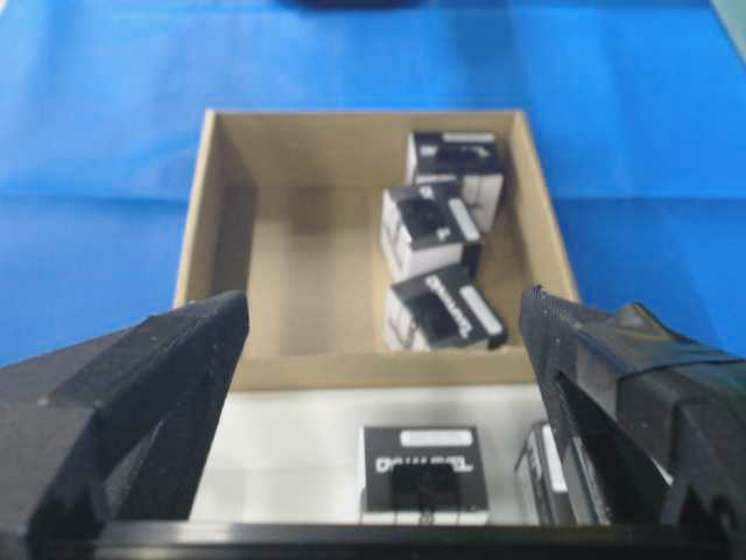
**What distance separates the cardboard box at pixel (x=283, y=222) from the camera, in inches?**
21.3 in

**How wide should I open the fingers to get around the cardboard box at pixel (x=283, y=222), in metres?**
0.221 m

